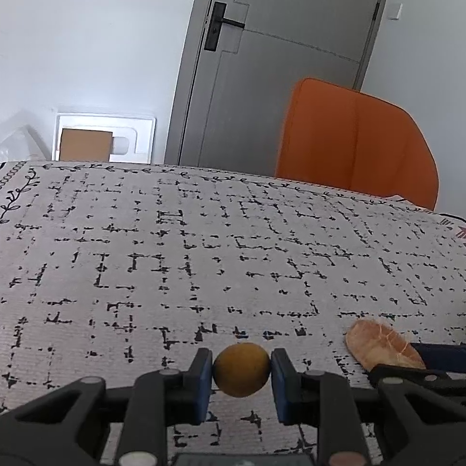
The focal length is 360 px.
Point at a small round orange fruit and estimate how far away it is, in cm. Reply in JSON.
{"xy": [242, 366], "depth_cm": 13.3}
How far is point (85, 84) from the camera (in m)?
1.309
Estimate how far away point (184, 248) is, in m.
0.294
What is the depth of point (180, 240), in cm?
30.3
